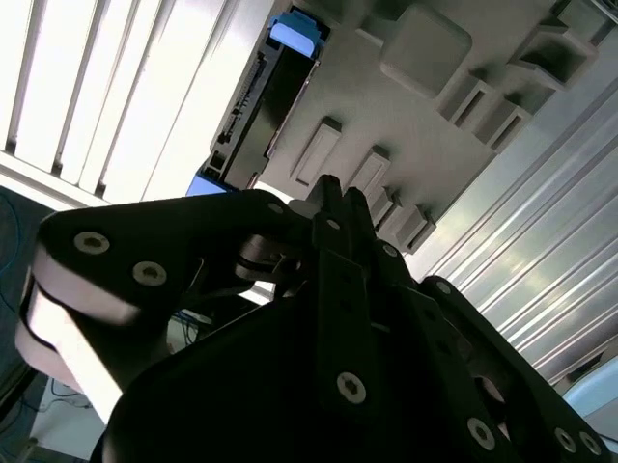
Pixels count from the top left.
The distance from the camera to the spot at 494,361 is 10 centimetres.
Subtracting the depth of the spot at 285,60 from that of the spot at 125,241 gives -7 centimetres.
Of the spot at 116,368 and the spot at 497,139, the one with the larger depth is the spot at 497,139.
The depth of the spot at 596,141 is 31 centimetres.
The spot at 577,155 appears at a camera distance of 32 centimetres.
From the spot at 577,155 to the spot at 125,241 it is 37 centimetres.
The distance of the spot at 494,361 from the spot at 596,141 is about 30 centimetres.
